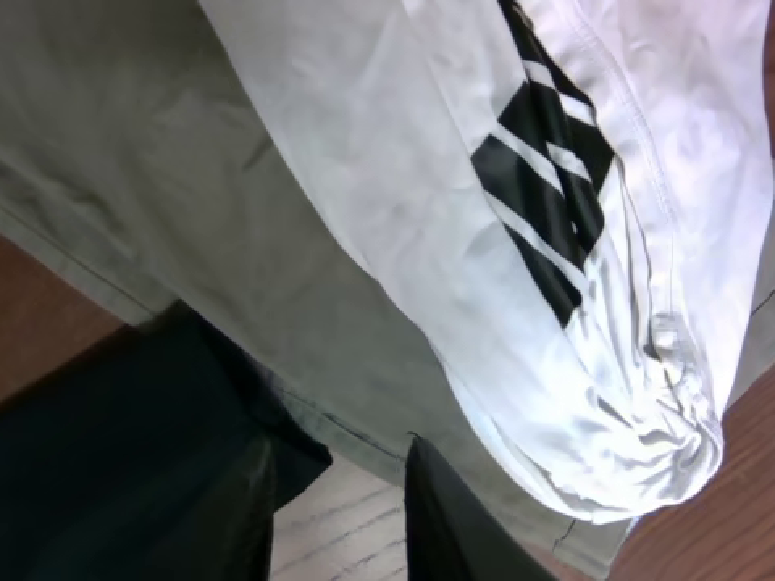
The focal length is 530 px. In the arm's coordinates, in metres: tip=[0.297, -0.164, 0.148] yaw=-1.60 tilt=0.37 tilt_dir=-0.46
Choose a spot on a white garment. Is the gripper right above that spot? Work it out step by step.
White garment: at (383, 79)
Spot straight below the gripper: (289, 335)
Gap right in the image ≈ 0.040 m
Gap up in the image ≈ 0.112 m
Image right, in the arm's axes = (cos(yaw), sin(yaw)) = (cos(-1.60), sin(-1.60)) = (-0.029, -1.000)
Image up, in the arm's axes = (-sin(yaw), cos(yaw)) = (1.000, -0.029)
Move = gap right * image right + gap up * image up = 0.040 * (-0.029, -1.000) + 0.112 * (1.000, -0.029) = (0.111, -0.043) m
New position = tip + move = (0.297, -0.164) + (0.111, -0.043) = (0.408, -0.207) m
Distance to move = sqrt(0.111^2 + (-0.043)^2) = 0.119 m
Lined up (within 0.02 m)? 0.119 >= 0.02, so no
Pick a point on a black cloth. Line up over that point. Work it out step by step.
Black cloth: at (121, 478)
Spot straight below the gripper: (289, 335)
Gap right in the image ≈ -0.078 m
Gap up in the image ≈ -0.069 m
Image right, in the arm's axes = (cos(yaw), sin(yaw)) = (cos(-1.60), sin(-1.60)) = (-0.029, -1.000)
Image up, in the arm's axes = (-sin(yaw), cos(yaw)) = (1.000, -0.029)
Move = gap right * image right + gap up * image up = -0.078 * (-0.029, -1.000) + (-0.069) * (1.000, -0.029) = (-0.067, 0.080) m
New position = tip + move = (0.297, -0.164) + (-0.067, 0.080) = (0.230, -0.084) m
Distance to move = sqrt((-0.067)^2 + 0.080^2) = 0.104 m
Already lined up (within 0.02 m)? 0.104 >= 0.02, so no
